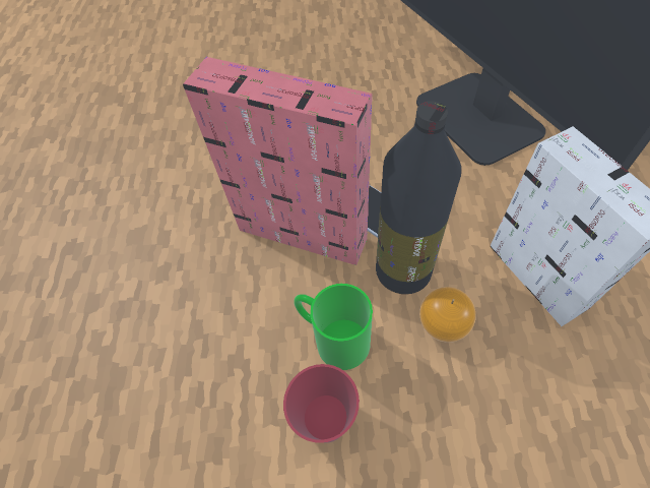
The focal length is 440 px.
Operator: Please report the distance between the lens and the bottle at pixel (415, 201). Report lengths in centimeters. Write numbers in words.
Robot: Forty-eight centimetres.
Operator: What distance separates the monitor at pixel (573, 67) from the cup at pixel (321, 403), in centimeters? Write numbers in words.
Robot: Fifty-nine centimetres.
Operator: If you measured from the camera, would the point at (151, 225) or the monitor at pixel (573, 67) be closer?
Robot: The monitor at pixel (573, 67).
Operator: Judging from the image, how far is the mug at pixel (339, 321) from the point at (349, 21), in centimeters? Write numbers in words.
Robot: Seventy-seven centimetres.
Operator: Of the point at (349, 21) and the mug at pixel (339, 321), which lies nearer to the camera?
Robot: The mug at pixel (339, 321).
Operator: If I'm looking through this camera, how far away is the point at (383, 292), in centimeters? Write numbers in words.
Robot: Sixty-seven centimetres.
